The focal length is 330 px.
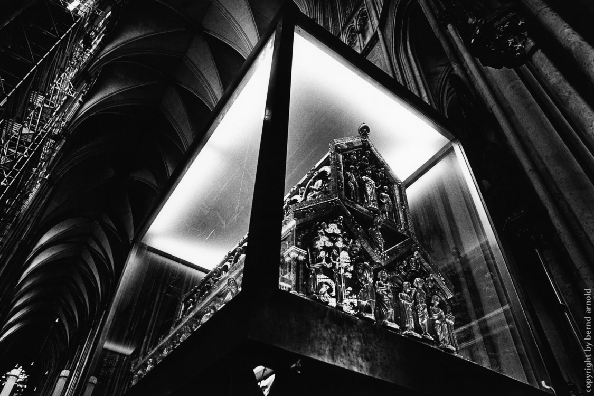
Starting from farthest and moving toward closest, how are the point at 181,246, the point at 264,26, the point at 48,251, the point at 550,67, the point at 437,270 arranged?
the point at 48,251
the point at 264,26
the point at 181,246
the point at 550,67
the point at 437,270

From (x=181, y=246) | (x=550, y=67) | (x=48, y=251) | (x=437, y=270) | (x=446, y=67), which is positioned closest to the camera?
(x=437, y=270)

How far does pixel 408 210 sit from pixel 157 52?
11.9m

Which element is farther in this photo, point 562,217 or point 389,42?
point 389,42

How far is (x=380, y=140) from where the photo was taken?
2.75 m

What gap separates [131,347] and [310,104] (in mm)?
2750

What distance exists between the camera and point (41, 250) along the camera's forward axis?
1745cm

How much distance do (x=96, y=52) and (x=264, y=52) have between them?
982 cm

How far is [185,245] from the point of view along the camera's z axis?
10.1ft

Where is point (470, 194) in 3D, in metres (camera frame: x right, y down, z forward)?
(1.27, -0.03, 2.42)

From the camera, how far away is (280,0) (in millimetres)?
9953

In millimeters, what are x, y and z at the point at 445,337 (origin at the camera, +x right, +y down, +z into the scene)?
(767, 717, 1708)

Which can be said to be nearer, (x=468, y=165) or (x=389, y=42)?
(x=468, y=165)

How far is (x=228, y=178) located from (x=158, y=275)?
1.59 m

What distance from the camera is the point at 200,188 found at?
9.43 feet

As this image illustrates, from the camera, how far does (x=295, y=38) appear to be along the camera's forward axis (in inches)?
78.1

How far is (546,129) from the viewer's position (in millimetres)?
2678

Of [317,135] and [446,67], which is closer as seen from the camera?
[317,135]

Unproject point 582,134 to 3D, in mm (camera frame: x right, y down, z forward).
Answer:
(2007, -447, 2330)

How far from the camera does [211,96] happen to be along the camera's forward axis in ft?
37.0

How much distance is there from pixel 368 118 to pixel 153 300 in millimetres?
2537

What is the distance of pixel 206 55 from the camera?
11.4 meters

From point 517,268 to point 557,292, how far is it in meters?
0.92
